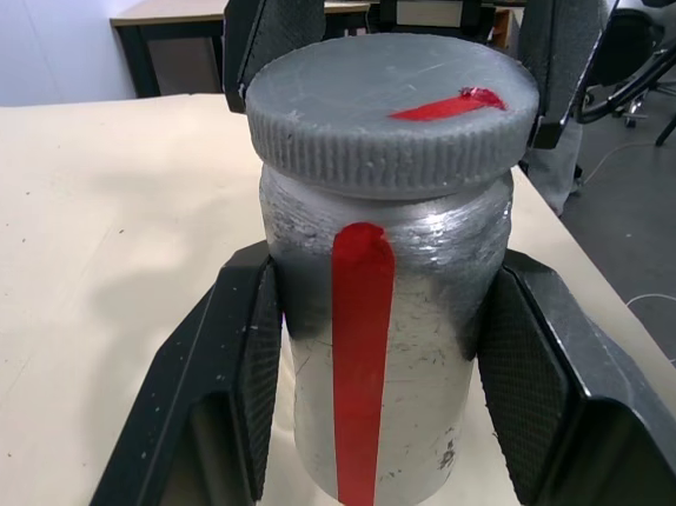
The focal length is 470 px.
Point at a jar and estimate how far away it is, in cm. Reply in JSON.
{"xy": [378, 330], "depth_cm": 7.5}
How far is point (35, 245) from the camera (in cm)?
39.3
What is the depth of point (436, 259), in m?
0.068
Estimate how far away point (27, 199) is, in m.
0.459
